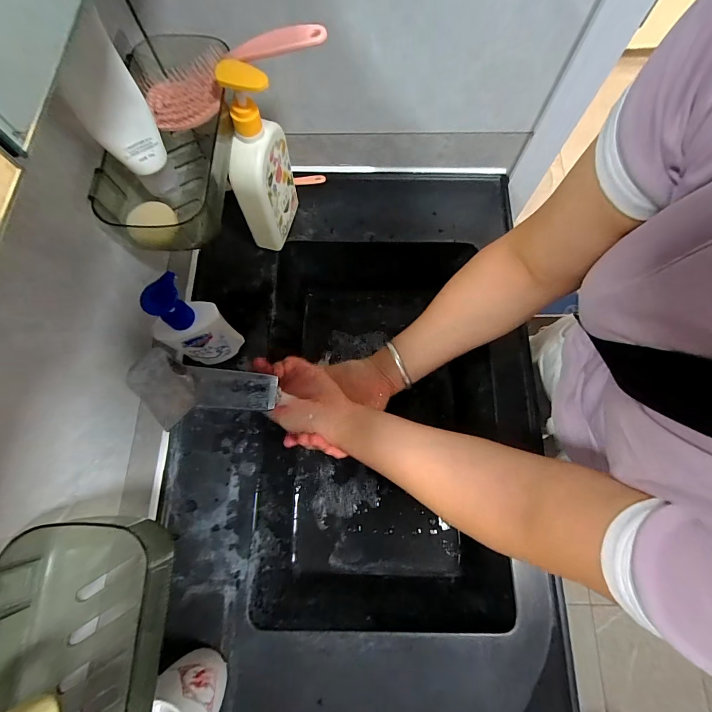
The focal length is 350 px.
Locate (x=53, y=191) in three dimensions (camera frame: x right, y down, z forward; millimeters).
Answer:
(-282, -153, 330)

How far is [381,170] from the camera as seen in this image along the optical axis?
0.603 metres

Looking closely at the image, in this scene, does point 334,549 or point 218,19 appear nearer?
point 218,19

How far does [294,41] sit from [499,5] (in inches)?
9.19

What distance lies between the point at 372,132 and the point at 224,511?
0.580m

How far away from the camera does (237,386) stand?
360 millimetres

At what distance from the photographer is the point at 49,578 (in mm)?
289

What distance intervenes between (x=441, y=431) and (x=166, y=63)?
21.17 inches

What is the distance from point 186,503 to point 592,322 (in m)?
0.491

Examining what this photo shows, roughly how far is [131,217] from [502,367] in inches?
19.06

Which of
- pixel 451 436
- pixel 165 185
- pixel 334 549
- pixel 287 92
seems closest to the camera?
pixel 451 436

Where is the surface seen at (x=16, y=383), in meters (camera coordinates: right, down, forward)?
(-0.262, 0.021, 0.273)

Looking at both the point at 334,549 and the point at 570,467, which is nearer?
the point at 570,467

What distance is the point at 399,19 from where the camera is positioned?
1.282ft

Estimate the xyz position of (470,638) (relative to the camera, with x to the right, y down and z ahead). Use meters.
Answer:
(0.133, 0.330, 0.413)

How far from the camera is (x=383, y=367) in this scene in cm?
42.7

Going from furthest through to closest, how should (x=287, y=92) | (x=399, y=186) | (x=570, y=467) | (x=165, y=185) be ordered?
(x=399, y=186) → (x=287, y=92) → (x=165, y=185) → (x=570, y=467)

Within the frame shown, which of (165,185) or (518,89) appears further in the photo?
(518,89)

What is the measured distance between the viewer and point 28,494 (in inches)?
11.08

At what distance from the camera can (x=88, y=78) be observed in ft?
0.953

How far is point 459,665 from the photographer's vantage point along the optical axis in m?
0.403

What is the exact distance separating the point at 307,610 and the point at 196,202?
510 mm

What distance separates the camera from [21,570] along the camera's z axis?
0.269 metres
